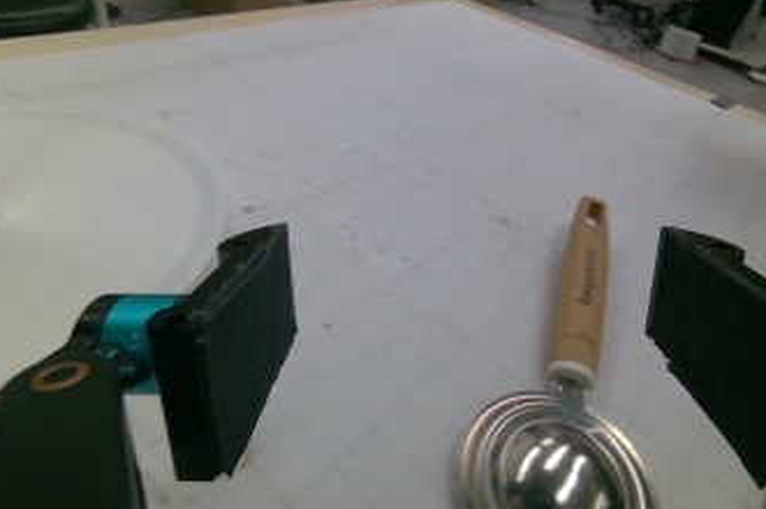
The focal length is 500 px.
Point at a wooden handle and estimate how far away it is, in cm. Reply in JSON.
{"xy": [582, 297], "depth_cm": 23.0}
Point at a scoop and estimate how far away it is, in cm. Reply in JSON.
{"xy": [544, 456], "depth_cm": 18.9}
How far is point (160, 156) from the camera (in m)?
0.28
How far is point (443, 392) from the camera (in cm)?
20.4
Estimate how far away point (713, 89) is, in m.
2.69
